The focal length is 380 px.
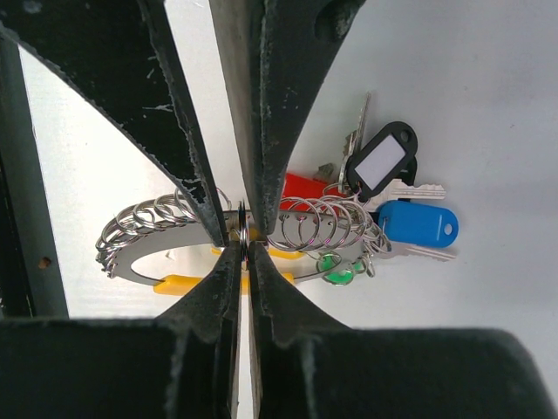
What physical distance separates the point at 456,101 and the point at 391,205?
0.063 meters

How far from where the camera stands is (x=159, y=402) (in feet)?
0.096

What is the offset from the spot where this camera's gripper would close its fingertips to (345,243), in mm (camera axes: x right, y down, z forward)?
(41, -3, 13)

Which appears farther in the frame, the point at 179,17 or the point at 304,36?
the point at 179,17

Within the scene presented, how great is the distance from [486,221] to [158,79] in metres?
0.213

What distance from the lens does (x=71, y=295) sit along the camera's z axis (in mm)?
228

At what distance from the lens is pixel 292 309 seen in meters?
0.085

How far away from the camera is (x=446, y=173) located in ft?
0.695

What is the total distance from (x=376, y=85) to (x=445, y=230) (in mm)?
83

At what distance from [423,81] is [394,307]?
0.132 meters

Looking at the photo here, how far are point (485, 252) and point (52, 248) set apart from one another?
267mm

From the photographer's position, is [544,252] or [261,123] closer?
[261,123]

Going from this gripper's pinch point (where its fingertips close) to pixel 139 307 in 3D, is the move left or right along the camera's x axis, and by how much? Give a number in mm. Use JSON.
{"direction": "left", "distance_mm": 76}

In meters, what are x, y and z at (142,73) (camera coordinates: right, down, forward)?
(-0.022, -0.021, 0.058)

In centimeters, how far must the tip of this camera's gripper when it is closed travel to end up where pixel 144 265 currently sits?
9.5

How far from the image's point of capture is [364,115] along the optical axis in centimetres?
20.0

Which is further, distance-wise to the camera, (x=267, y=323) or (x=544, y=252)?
(x=544, y=252)

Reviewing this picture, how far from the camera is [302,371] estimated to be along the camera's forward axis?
3.3 centimetres

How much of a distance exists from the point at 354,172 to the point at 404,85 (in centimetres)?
5.2

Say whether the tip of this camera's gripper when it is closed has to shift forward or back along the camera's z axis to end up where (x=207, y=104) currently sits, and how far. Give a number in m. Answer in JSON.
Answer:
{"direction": "forward", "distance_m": 0.046}

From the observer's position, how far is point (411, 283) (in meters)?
0.231

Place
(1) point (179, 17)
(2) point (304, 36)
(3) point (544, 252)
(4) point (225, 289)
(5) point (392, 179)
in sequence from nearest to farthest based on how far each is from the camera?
(2) point (304, 36) < (4) point (225, 289) < (1) point (179, 17) < (5) point (392, 179) < (3) point (544, 252)

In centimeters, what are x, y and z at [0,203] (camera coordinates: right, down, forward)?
(-17.2, -0.4, 21.7)

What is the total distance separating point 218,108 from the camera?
7.71 inches

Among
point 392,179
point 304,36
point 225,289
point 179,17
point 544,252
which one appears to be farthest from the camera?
point 544,252

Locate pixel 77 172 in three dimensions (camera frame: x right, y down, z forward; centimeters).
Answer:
(-11.5, -2.1, 20.4)

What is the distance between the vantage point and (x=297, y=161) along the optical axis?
20.7 centimetres
